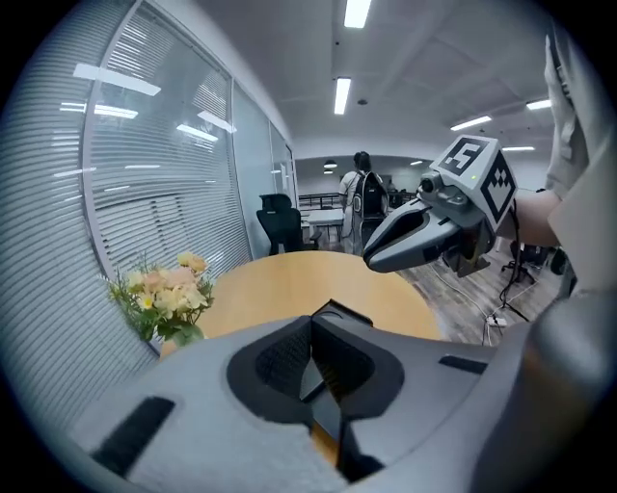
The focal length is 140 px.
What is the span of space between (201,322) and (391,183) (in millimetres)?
5876

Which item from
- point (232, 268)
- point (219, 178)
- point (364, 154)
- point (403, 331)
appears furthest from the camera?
point (364, 154)

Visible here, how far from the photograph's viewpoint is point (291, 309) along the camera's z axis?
503mm

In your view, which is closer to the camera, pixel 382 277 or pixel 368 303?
pixel 368 303

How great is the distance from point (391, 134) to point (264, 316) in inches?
204.99

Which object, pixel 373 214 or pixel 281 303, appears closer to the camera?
pixel 281 303

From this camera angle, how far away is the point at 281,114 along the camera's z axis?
8.310ft

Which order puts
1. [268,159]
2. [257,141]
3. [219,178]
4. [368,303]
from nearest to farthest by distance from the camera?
[368,303] < [219,178] < [257,141] < [268,159]

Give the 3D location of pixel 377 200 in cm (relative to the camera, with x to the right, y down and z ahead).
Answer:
(70.2, -46.5, 137.5)

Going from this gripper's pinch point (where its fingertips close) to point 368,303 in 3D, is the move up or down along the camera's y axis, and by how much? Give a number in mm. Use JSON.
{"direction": "down", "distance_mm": 160}

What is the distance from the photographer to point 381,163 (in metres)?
4.224

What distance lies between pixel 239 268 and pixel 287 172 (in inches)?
118.79

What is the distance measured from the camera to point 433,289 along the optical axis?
1417 mm

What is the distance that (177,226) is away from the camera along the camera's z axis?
0.608 metres

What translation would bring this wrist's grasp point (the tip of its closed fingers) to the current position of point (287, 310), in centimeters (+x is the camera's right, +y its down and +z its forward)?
(-8.5, 18.2, 39.0)

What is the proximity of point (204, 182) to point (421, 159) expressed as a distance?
565.6 cm

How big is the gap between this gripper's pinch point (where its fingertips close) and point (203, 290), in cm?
23.6

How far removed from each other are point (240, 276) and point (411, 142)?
549.4cm

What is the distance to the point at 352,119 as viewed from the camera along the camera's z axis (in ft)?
10.496

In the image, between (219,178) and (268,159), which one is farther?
(268,159)

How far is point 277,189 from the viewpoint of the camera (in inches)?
93.71

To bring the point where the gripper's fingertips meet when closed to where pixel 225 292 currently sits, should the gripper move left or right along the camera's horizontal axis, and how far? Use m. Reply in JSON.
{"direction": "left", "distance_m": 0.407}

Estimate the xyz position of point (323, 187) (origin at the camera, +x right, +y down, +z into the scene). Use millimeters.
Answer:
(496, -2007, 4738)

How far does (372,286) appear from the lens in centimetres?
58.0

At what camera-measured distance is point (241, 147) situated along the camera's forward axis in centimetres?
119.5

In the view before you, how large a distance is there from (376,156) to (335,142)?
1364 mm

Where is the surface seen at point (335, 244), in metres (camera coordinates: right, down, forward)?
(0.614, -0.042, 3.257)
